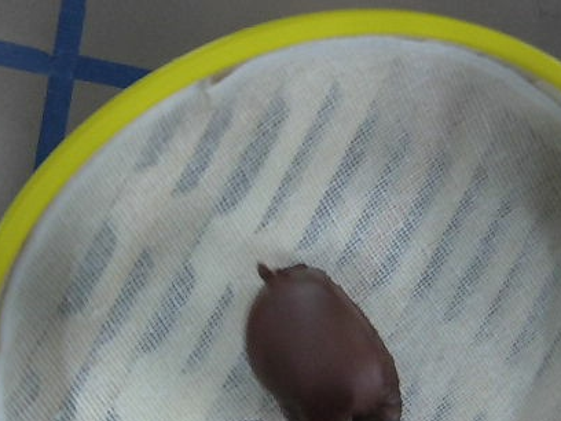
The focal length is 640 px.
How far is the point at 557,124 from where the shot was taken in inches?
7.57

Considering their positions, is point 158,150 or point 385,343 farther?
point 385,343

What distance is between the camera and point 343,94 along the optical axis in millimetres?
199

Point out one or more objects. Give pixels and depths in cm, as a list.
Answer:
- dark reddish-brown bun [318, 363]: 16.8 cm

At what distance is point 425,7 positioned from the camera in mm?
292

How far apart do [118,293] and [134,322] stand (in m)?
0.01

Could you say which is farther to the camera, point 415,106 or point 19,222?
point 415,106

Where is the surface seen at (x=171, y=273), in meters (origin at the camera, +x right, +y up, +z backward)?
(-0.033, -0.019, -0.193)

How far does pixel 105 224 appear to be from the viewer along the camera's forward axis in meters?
0.19

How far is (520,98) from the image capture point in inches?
7.50

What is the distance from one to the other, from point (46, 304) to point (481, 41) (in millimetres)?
141

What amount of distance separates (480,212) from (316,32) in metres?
0.09

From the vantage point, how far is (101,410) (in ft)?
0.63

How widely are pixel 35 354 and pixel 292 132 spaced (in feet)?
0.33

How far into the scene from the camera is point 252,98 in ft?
0.63

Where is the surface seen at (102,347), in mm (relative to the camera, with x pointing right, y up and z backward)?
(-54, -41, -190)

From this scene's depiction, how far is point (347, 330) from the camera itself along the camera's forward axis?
17.3 centimetres

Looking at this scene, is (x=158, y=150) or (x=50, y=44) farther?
(x=50, y=44)
